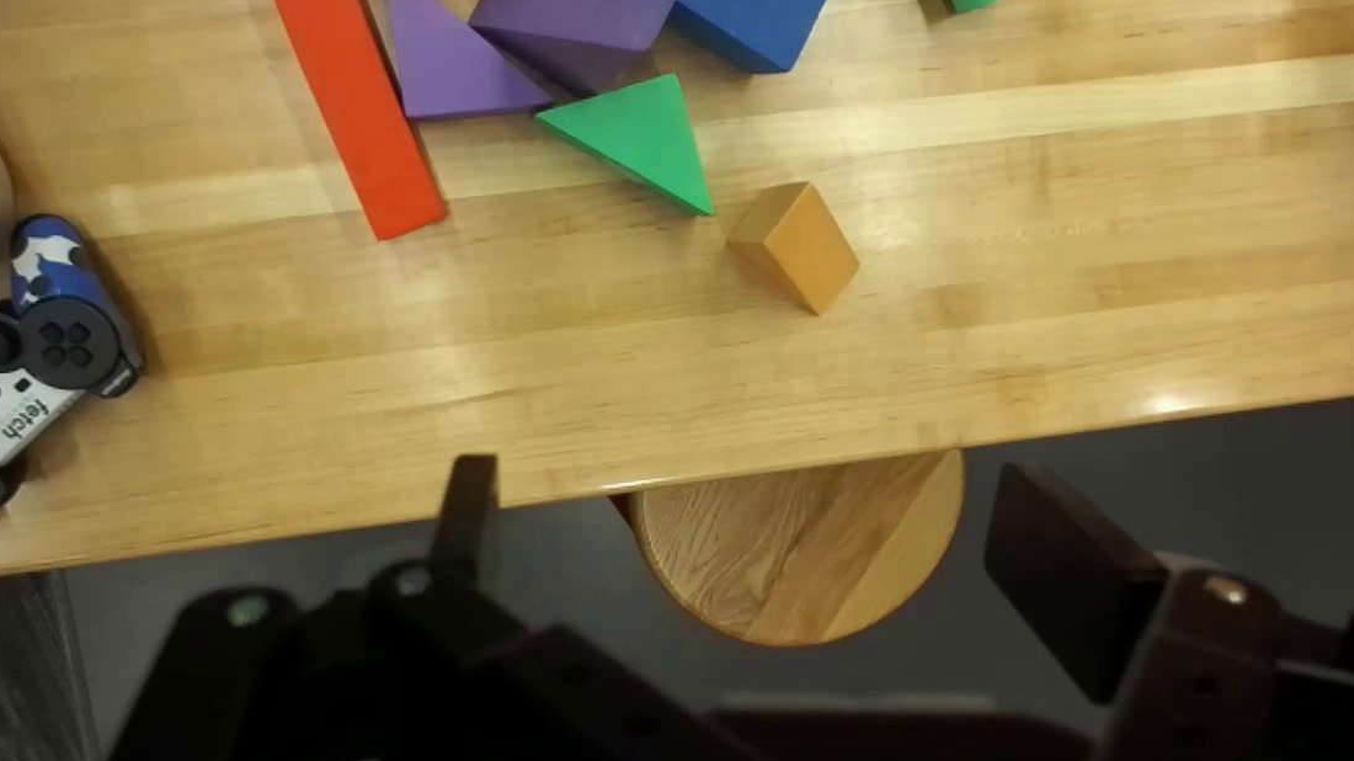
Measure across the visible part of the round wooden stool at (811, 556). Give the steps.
Actual size ≈ 30.3 cm
Edge pixels: (655, 577), (953, 537)
Apparent size = √((953 − 655)² + (577 − 537)²) = 301 px
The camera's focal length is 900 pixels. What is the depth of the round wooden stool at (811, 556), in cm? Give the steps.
Distance from the camera = focal length × actual size / apparent size = 900 × 30.3 / 301 = 90.6 cm
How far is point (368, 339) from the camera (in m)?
0.495
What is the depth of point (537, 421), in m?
0.518
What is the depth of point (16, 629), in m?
1.513
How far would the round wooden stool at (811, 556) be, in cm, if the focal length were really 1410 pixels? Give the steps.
Distance from the camera = focal length × actual size / apparent size = 1410 × 30.3 / 301 = 141.9 cm
